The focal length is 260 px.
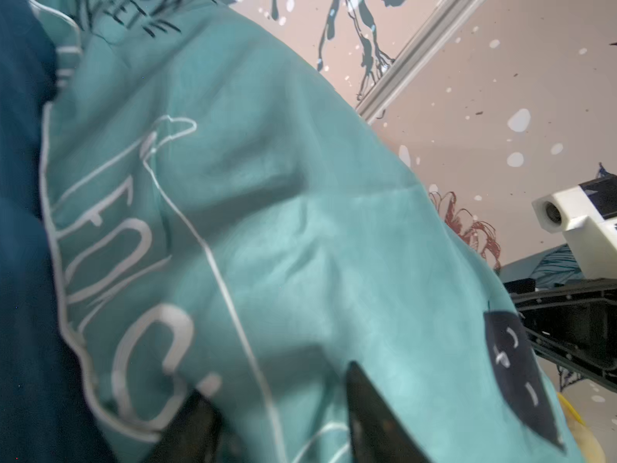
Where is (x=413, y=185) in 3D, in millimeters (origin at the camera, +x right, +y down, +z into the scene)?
(64, -27, 168)

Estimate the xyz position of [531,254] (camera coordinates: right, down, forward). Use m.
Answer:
(0.403, 0.039, 0.519)

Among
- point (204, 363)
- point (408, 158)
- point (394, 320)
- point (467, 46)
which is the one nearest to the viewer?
point (204, 363)

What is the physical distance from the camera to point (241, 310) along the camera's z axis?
85 mm

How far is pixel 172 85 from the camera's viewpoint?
12.6 cm

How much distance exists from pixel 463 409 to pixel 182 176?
0.474 feet

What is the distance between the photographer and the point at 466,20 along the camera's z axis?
1.654 feet

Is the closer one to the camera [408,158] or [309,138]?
[309,138]

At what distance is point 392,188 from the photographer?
15.6cm

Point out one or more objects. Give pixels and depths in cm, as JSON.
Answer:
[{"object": "teal pillowcase", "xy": [315, 240], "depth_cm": 10.6}]

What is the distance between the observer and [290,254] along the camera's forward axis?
10.0cm

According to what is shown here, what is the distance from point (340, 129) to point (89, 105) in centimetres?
14.0

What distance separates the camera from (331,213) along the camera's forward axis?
11.6 centimetres

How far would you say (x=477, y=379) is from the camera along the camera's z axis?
11.4cm

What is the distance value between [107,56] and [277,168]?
0.398 ft

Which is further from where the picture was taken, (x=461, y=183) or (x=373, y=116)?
(x=373, y=116)

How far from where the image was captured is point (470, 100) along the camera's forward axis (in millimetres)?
524

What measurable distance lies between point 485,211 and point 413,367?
1.790 ft
